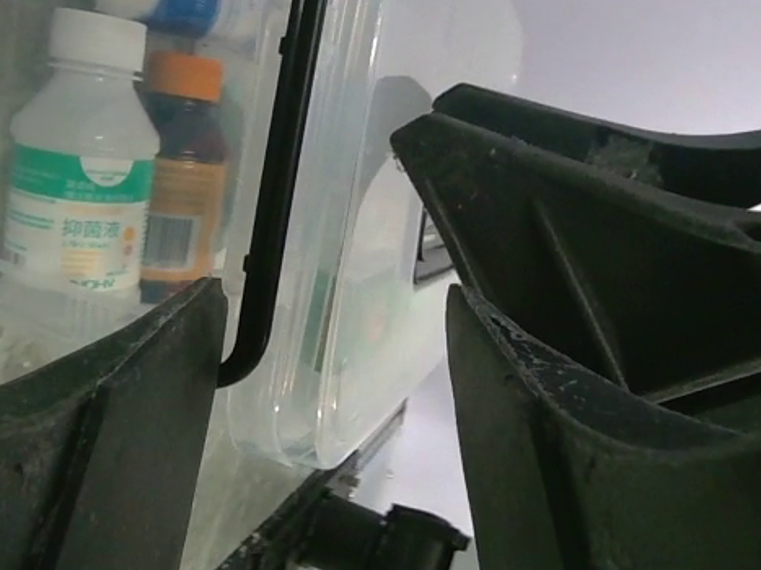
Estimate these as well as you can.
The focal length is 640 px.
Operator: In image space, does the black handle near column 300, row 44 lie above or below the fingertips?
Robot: above
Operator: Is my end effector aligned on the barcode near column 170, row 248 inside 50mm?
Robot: no
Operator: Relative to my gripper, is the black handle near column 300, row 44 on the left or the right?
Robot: left
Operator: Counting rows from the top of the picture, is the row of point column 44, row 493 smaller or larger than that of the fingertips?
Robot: larger
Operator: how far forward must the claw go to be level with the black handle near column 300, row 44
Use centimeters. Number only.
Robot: 3.8
